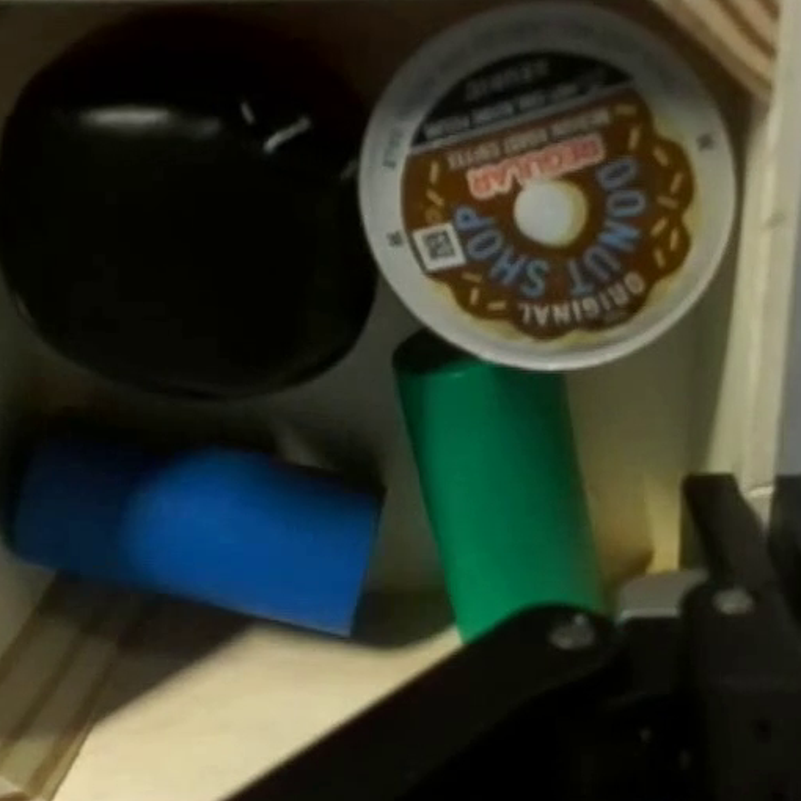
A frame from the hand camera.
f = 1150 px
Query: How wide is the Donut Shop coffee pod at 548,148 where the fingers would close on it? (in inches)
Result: 1.9
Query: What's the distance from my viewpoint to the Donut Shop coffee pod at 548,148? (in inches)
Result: 5.9
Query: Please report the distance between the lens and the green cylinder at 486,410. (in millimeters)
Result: 190
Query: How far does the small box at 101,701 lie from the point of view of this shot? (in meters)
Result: 0.207
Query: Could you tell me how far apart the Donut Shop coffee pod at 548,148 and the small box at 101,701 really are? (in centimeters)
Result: 13.1
